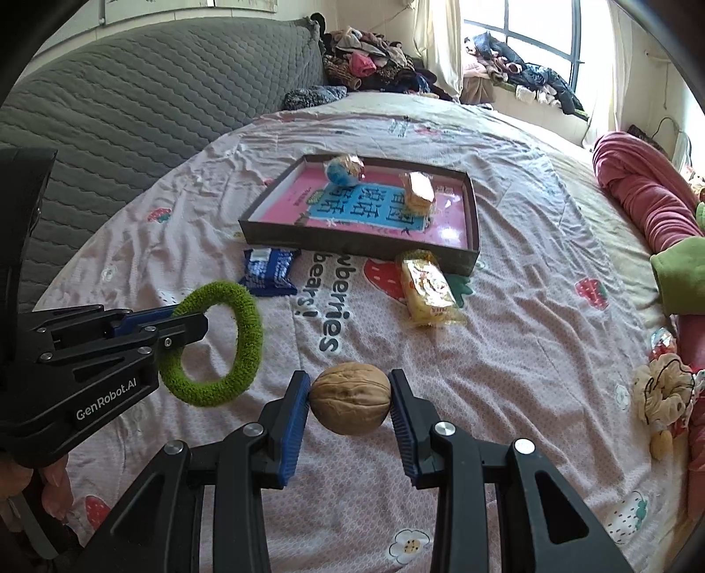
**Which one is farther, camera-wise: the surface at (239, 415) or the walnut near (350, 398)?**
the surface at (239, 415)

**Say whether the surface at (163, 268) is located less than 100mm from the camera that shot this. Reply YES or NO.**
NO

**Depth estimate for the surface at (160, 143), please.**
532mm

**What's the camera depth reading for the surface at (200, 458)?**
63mm

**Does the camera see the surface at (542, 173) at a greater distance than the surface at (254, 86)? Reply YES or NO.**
NO

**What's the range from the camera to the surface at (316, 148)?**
520mm

